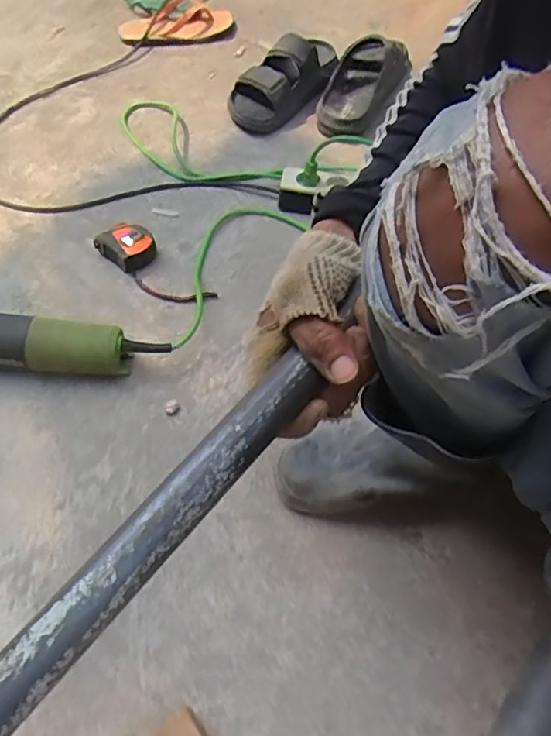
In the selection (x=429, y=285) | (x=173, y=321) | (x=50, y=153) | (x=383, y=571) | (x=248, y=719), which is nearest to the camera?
(x=429, y=285)

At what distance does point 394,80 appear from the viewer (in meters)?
1.067

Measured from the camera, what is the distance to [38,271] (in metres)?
0.763

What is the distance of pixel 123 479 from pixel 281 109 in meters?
0.707

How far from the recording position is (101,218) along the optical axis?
833mm

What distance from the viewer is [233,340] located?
721 millimetres

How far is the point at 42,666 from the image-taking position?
0.846 ft

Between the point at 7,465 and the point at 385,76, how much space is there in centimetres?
90.6

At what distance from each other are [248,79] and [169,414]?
649 millimetres

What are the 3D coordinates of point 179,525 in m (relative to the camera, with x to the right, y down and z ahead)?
(-0.049, 0.081, 0.289)

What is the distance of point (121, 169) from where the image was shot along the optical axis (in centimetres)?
89.3

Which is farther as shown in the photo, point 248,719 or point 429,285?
point 248,719

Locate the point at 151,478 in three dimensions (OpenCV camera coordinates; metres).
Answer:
(-0.135, 0.120, 0.610)

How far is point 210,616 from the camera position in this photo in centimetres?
54.4

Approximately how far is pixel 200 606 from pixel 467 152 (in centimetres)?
48.7

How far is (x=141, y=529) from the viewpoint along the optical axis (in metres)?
0.285

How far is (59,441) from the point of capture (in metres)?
0.636

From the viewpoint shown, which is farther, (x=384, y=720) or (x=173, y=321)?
(x=173, y=321)

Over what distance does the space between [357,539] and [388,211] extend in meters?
0.429

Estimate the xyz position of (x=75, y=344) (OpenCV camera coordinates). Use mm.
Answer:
(-229, -27, 642)

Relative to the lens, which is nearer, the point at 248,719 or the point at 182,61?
the point at 248,719

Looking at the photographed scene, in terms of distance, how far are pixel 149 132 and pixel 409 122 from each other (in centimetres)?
65.4

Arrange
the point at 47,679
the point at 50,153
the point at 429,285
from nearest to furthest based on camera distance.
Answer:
the point at 429,285, the point at 47,679, the point at 50,153
